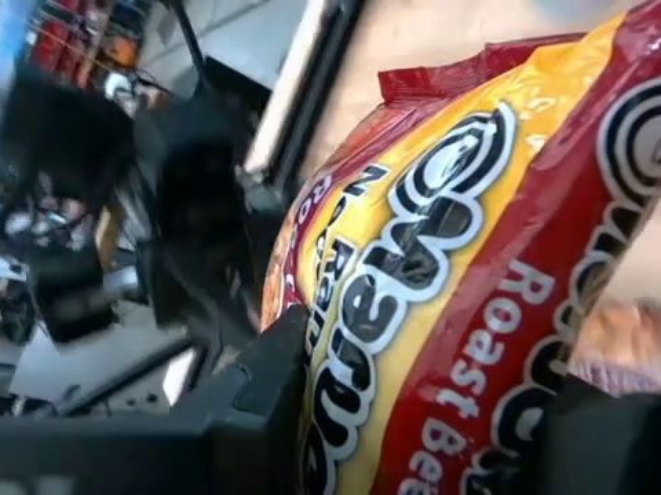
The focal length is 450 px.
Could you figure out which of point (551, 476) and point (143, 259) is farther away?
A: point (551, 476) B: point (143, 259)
B
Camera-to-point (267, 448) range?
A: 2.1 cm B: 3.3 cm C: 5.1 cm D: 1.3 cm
C
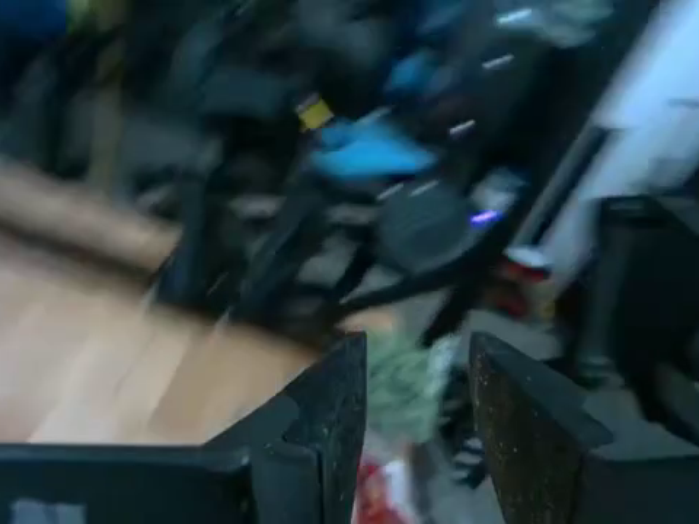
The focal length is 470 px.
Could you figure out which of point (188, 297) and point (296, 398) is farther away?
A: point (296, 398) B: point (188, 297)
B
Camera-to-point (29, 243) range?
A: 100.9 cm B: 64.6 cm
B
